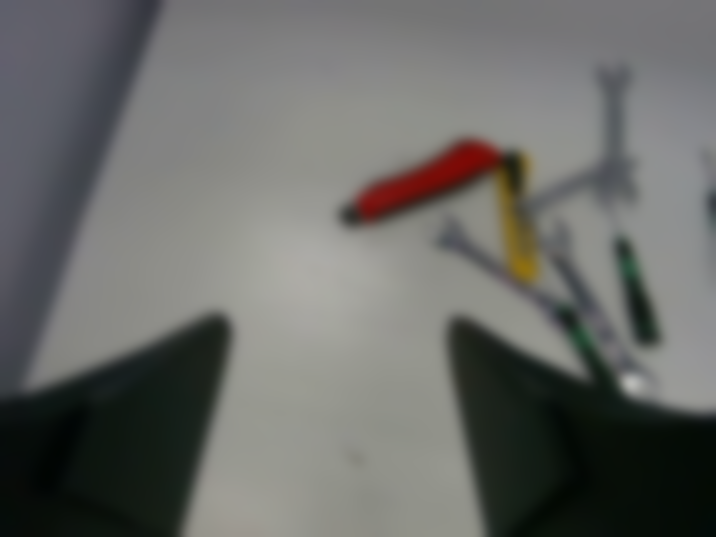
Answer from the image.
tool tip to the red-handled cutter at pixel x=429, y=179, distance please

27.9 cm

